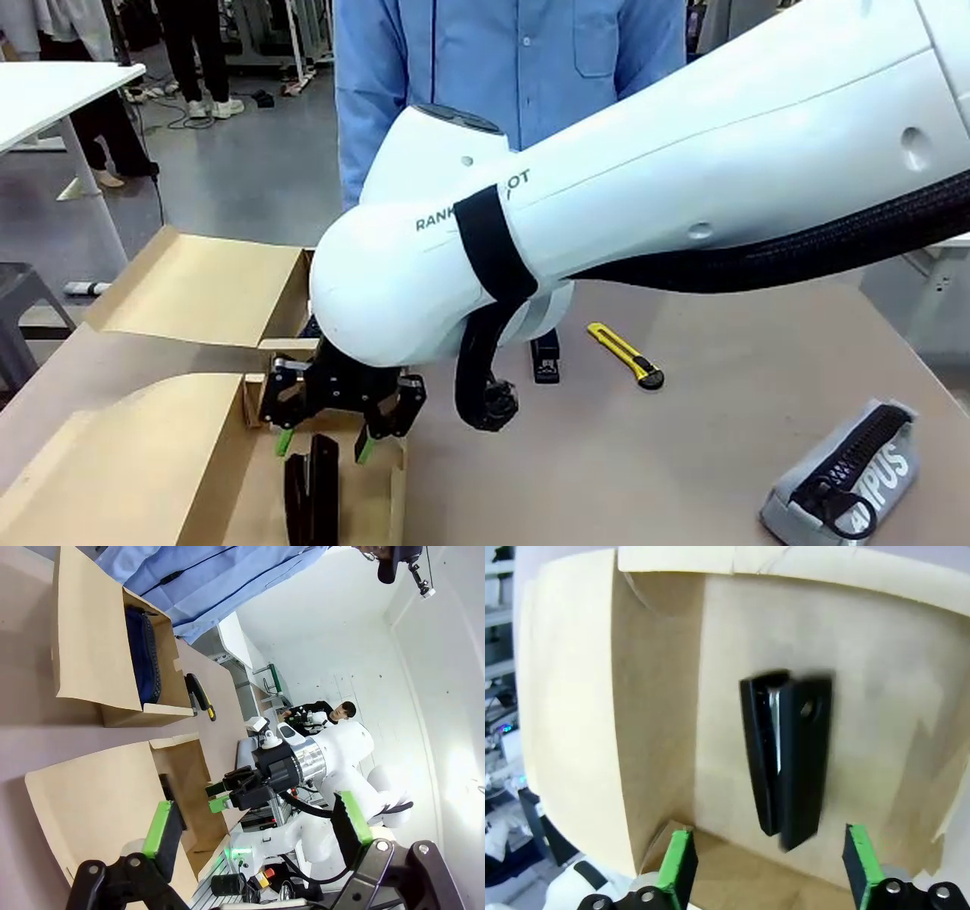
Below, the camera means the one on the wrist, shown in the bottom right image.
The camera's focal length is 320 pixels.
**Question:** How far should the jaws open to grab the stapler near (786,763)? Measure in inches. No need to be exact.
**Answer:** 2 in

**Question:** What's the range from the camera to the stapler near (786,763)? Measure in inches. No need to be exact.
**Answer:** 8 in

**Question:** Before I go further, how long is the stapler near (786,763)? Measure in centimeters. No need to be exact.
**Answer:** 13 cm

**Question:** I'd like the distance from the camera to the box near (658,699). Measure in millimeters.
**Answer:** 212 mm

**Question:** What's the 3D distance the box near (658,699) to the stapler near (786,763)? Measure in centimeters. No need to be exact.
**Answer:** 10 cm

